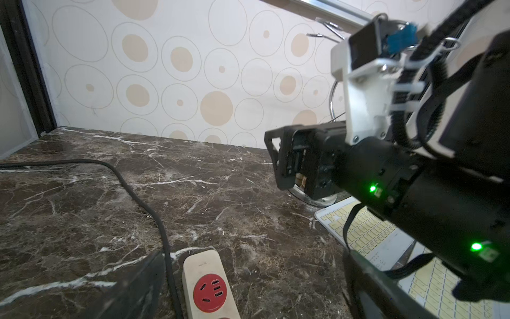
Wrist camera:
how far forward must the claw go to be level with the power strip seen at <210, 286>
58mm in the pointing direction.
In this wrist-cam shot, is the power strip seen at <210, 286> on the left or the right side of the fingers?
Left!
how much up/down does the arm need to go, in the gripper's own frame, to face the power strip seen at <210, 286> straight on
The power strip seen at <210, 286> is 125mm down.
